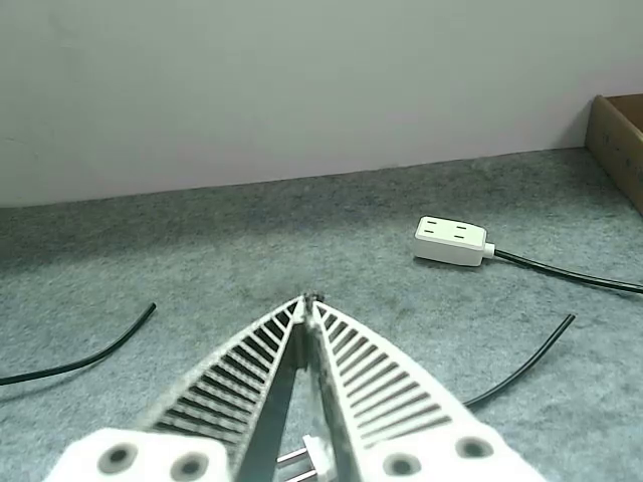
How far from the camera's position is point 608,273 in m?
0.304

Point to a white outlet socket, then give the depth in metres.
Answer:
[451, 242], 0.323 metres

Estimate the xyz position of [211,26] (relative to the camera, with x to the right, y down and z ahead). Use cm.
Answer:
(-9.4, -18.4, 39.3)

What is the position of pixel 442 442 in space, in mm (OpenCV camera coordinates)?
(20, 34, 77)

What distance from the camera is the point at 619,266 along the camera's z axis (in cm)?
30.9

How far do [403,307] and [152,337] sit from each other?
0.565ft

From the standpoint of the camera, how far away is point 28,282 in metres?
0.385

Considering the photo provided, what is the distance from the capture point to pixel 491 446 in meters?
0.075

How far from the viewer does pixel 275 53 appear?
40.5 cm

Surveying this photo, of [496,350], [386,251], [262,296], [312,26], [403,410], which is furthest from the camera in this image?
[312,26]

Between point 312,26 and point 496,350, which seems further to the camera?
point 312,26

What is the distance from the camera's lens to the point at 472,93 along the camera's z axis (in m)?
0.424

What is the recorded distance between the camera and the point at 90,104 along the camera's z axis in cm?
43.5

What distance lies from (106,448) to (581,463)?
0.704 ft

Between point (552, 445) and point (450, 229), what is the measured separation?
15.8 centimetres

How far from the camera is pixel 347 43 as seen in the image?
399mm

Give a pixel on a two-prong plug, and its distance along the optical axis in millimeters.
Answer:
(301, 459), 222 millimeters

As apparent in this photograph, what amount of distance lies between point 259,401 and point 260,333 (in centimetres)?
2.7

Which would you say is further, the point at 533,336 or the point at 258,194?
the point at 258,194
